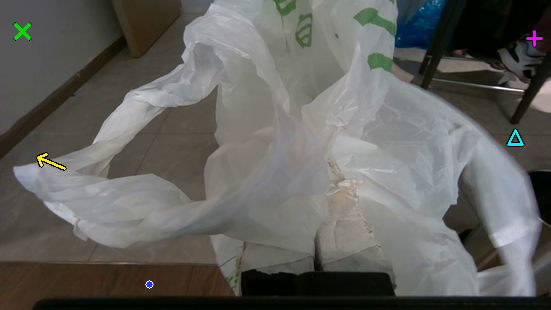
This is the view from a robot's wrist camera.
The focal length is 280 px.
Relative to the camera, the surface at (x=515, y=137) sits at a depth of 1.21 m.
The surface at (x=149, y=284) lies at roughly 0.76 m from the camera.
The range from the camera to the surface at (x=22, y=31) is 1.23 m.
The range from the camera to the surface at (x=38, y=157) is 1.13 m.
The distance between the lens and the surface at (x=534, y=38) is 1.15 m.
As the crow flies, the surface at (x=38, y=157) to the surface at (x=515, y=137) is 2.03 m.
